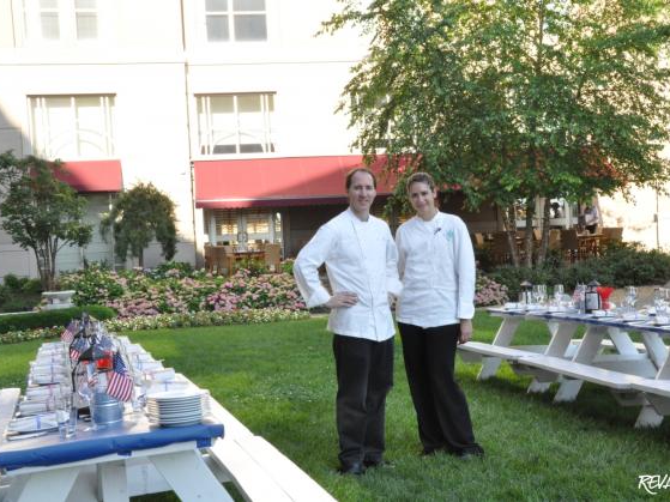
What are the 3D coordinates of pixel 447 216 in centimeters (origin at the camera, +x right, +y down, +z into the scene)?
(75, -23, 570)

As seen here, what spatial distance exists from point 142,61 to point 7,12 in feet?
12.4

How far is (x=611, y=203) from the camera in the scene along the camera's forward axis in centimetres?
2633

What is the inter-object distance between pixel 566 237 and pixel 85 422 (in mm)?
19355

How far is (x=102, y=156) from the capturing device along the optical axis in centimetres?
2414

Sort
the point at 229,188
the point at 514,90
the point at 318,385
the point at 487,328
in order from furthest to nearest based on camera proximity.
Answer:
the point at 229,188, the point at 514,90, the point at 487,328, the point at 318,385

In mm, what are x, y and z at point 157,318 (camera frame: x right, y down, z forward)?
(-3262, 1235, 15734)

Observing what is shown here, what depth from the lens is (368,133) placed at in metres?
19.3

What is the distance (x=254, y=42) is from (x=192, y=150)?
374cm

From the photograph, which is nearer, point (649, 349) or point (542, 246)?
point (649, 349)

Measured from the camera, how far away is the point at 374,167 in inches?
926

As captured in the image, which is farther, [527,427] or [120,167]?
[120,167]

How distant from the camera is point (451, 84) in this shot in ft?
57.0

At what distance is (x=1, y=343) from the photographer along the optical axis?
1456 centimetres

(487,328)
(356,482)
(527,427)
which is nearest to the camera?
(356,482)

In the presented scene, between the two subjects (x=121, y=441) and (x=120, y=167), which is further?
(x=120, y=167)

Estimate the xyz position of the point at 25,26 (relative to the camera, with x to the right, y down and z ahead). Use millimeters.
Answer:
(-8562, -6207, 23720)

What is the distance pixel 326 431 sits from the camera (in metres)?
6.58

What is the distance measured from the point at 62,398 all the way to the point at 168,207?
18.2m

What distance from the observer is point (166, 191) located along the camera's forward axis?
2381 cm

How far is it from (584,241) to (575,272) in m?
3.32

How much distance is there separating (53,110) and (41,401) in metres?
21.3

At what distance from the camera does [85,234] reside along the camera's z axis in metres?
18.1
